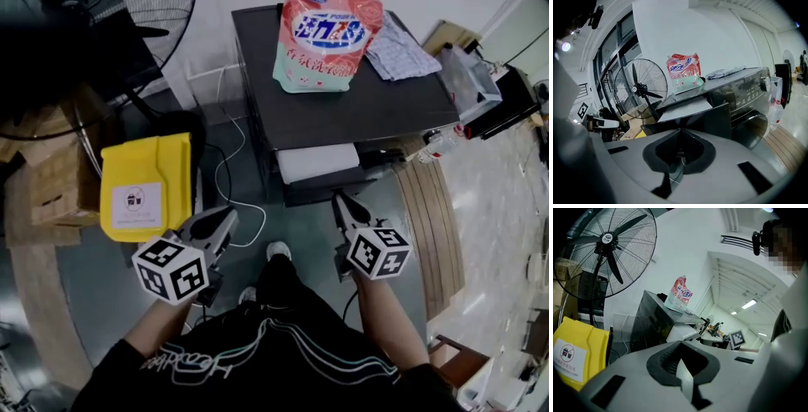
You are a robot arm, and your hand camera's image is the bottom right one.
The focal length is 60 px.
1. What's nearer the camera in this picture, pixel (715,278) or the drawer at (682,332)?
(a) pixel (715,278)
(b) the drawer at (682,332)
b
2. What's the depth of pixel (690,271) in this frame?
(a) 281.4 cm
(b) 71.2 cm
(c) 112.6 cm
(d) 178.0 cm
c
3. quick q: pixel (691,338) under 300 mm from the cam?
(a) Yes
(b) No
a
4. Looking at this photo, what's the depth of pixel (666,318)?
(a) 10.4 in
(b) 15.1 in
a
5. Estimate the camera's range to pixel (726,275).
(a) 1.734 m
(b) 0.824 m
a
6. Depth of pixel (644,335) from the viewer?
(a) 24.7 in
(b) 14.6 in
b
